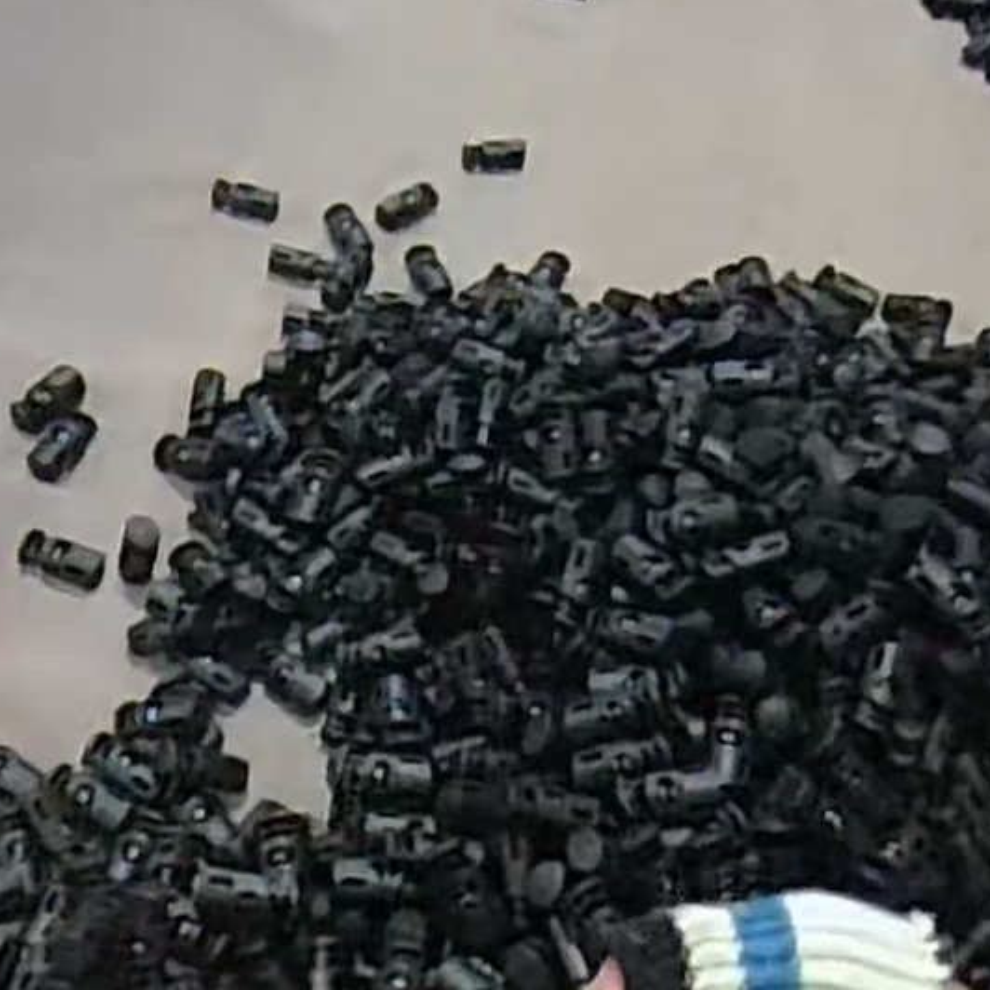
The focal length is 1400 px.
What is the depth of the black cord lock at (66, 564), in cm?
45.8
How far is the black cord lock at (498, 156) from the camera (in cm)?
60.3
